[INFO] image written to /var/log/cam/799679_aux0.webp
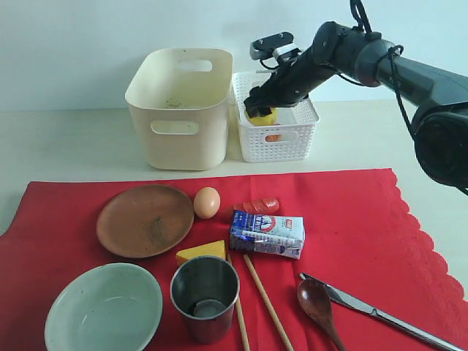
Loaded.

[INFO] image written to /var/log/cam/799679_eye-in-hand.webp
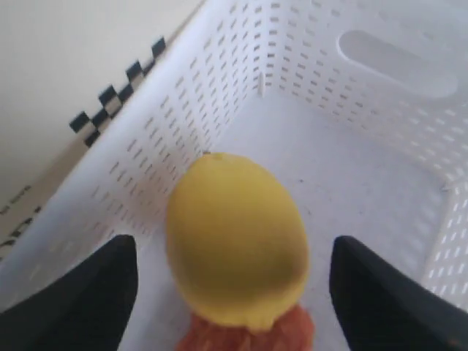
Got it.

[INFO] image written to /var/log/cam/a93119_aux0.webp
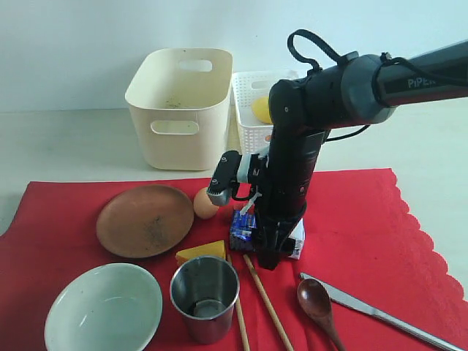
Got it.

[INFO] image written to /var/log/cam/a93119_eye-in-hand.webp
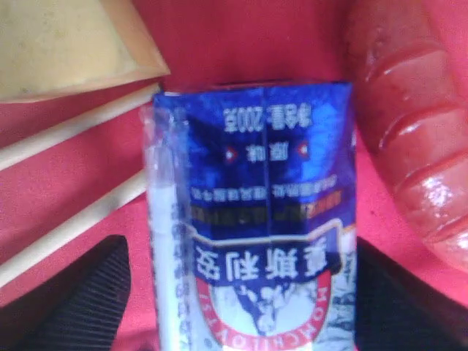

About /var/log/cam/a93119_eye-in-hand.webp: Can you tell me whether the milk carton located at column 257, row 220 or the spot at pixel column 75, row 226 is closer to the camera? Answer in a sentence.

From the camera's viewpoint, the closer of the milk carton located at column 257, row 220 and the spot at pixel column 75, row 226 is the milk carton located at column 257, row 220.

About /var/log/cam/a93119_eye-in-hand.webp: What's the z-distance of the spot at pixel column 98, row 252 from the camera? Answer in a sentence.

The spot at pixel column 98, row 252 lies at roughly 101 millimetres from the camera.

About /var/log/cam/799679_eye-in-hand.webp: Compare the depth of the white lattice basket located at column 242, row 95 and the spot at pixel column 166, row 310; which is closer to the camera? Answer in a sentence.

Of the spot at pixel column 166, row 310 and the white lattice basket located at column 242, row 95, the one nearer the lens is the spot at pixel column 166, row 310.

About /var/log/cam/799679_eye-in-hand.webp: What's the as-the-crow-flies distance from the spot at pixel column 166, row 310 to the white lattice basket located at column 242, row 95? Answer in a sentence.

A string stretched from the spot at pixel column 166, row 310 to the white lattice basket located at column 242, row 95 would measure 120 millimetres.

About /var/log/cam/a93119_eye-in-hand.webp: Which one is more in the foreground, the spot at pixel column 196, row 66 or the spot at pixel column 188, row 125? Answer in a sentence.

Between the spot at pixel column 196, row 66 and the spot at pixel column 188, row 125, the one closer to the camera is the spot at pixel column 188, row 125.

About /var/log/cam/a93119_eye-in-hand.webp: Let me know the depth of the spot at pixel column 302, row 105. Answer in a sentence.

In camera coordinates, the spot at pixel column 302, row 105 has a depth of 78 millimetres.

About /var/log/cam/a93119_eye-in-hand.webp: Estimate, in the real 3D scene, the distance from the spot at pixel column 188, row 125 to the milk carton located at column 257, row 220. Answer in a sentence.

As the crow flies, the spot at pixel column 188, row 125 to the milk carton located at column 257, row 220 is 26 millimetres.

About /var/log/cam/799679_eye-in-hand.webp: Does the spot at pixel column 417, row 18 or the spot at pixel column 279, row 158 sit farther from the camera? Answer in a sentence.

Of the spot at pixel column 417, row 18 and the spot at pixel column 279, row 158, the one farther from the camera is the spot at pixel column 279, row 158.

